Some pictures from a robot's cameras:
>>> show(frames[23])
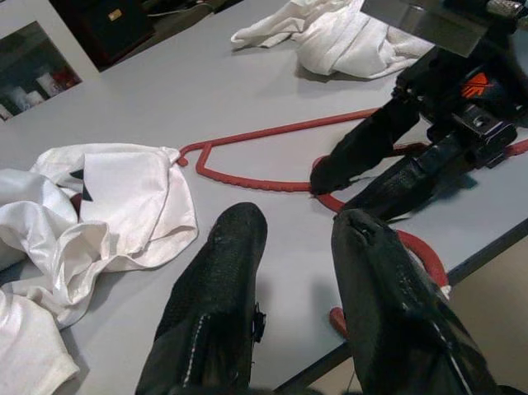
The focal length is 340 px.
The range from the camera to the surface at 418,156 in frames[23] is one hundred seventy-two millimetres.
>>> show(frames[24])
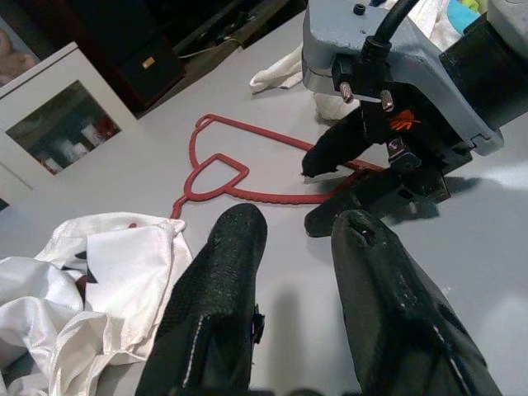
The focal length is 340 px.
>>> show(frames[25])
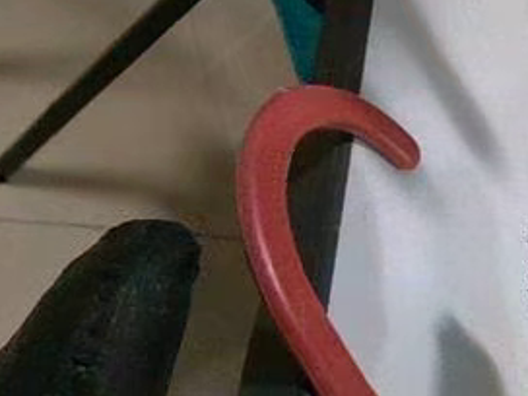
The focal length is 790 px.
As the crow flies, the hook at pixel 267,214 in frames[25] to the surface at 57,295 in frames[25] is thirty-eight millimetres.
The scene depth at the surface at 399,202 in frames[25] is one hundred thirty-eight millimetres.
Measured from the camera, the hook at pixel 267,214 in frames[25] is one hundred fourteen millimetres away.
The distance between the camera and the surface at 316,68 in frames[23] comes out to three hundred twenty-eight millimetres.
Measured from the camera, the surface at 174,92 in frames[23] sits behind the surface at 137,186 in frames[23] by one hundred sixty-six millimetres.
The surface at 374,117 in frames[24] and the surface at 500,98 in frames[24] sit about fifty-three millimetres from each other.
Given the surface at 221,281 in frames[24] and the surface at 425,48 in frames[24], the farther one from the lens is the surface at 425,48 in frames[24].
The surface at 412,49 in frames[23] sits three hundred five millimetres from the camera.
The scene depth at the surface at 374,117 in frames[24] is one hundred sixty-eight millimetres.
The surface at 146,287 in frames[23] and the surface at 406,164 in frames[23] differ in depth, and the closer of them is the surface at 406,164 in frames[23].
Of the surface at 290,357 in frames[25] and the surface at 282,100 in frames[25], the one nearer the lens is the surface at 290,357 in frames[25].
